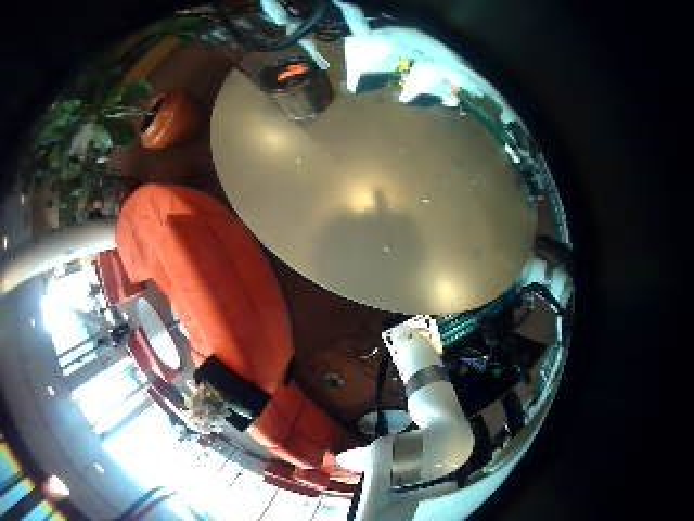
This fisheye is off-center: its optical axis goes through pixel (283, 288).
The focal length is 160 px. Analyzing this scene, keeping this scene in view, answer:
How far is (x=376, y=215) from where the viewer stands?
0.233 m

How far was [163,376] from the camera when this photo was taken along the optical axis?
6.982ft

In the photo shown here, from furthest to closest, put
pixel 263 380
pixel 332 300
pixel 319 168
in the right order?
pixel 332 300 → pixel 263 380 → pixel 319 168

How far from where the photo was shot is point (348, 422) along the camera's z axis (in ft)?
4.581

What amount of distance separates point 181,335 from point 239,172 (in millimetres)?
1713

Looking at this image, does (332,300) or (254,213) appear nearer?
(254,213)

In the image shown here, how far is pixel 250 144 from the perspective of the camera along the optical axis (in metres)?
0.266

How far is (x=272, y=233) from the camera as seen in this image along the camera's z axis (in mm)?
316

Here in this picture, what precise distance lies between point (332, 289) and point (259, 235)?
187mm

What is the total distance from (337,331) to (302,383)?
2.338 feet

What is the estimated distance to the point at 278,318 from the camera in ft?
3.297

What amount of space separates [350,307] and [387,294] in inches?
32.25

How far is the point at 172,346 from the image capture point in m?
1.392

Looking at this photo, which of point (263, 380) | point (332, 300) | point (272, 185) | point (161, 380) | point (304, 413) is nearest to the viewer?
point (272, 185)

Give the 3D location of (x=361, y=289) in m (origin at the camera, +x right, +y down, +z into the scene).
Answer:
(0.144, 0.002, 0.282)

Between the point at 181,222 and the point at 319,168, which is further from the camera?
the point at 181,222

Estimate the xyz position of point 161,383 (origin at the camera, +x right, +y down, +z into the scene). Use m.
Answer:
(-2.909, 2.266, 2.939)

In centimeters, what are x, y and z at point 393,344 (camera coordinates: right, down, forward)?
(27.1, 13.6, 33.8)

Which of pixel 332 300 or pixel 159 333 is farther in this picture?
pixel 159 333

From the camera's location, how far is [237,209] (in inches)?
12.96

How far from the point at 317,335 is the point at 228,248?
877mm

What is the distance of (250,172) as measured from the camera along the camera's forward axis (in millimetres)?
290

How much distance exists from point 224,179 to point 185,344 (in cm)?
171.7
